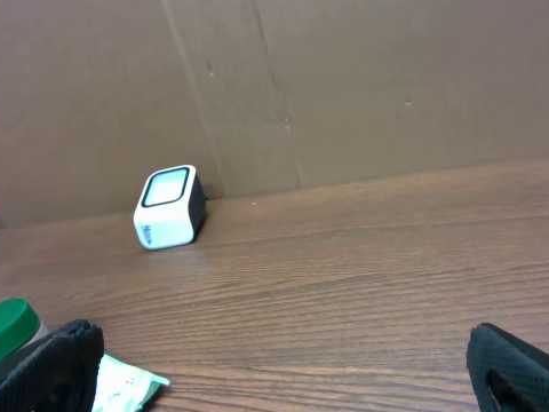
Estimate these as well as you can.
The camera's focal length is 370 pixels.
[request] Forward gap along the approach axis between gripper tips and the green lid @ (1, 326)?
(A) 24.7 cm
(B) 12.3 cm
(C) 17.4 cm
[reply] (C) 17.4 cm
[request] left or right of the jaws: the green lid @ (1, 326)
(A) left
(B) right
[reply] (A) left
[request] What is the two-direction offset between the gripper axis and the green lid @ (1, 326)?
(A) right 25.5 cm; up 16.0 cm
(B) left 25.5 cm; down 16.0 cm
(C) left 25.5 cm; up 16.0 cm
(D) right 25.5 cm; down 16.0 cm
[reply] (B) left 25.5 cm; down 16.0 cm
